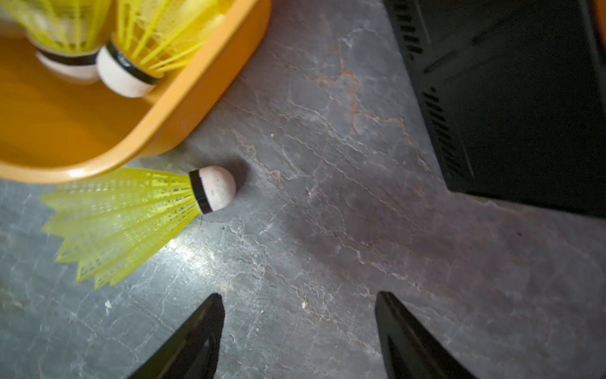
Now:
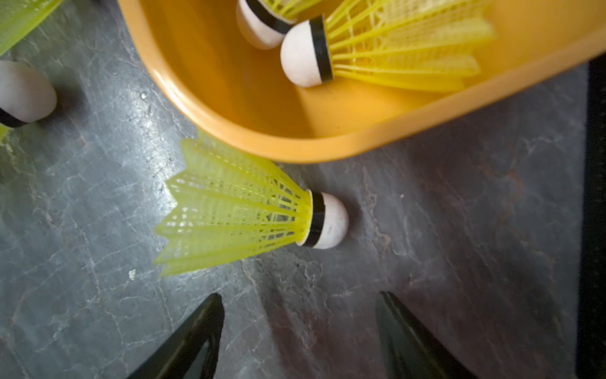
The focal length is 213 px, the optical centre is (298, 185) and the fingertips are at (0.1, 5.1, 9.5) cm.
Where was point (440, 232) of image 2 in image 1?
[312, 145]
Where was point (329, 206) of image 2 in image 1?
[205, 176]
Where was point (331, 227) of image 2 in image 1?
[212, 190]
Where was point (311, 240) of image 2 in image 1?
[204, 207]
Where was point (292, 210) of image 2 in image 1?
[172, 194]
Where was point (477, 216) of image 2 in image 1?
[333, 117]
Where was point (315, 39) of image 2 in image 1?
[115, 57]
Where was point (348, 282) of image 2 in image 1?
[265, 219]
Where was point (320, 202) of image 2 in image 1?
[197, 176]
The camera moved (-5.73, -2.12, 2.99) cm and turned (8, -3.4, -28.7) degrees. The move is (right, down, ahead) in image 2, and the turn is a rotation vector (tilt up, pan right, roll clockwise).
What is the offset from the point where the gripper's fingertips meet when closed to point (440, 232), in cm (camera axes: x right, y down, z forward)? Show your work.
Match in image 1: (312, 145)
Lens distortion: small
Without the rotation = (312, 145) rotated by (-8, 3.4, 28.7) degrees = (334, 188)
Disparity in x = 334 - 440 = -106 px
Pixels from centre = 334 - 298 = 36 px
Depth = (focal length * move right - pixels from centre * move ahead) / disparity = (213 * (-5.73) - 36 * 2.99) / (-106) = (-1220.49 - 107.64) / (-106) = -1328.13 / (-106) = 12.5 cm
Right of the camera ~ 8.3 cm
Down from the camera ~ 2.6 cm
Offset = (right, down, depth) - fingertips = (8.3, 2.6, 12.5) - (0.1, 5.1, 9.5) = (8.2, -2.5, 3.0) cm
Would the fingertips close on that exact spot? no
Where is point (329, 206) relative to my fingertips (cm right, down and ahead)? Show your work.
Match in image 1: (205, 176)
Lens distortion: small
Without the rotation = (205, 176) rotated by (-8, 3.4, 28.7) degrees = (228, 165)
Disparity in x = 228 - 329 = -101 px
Pixels from centre = 228 - 298 = -70 px
Depth = (focal length * move right - pixels from centre * move ahead) / disparity = (213 * (-5.73) - (-70) * 2.99) / (-101) = (-1220.49 - (-209.3)) / (-101) = -1011.19 / (-101) = 10.0 cm
Right of the camera = (x - centre x) * depth / focal length = (329 - 298) * 10.0 / 213 = 1.5 cm
Down from the camera = (y - centre y) * depth / focal length = (206 - 185) * 10.0 / 213 = 1.0 cm
Offset = (right, down, depth) - fingertips = (1.5, 1.0, 10.0) - (0.1, 5.1, 9.5) = (1.4, -4.1, 0.5) cm
Would the fingertips close on that exact spot? no
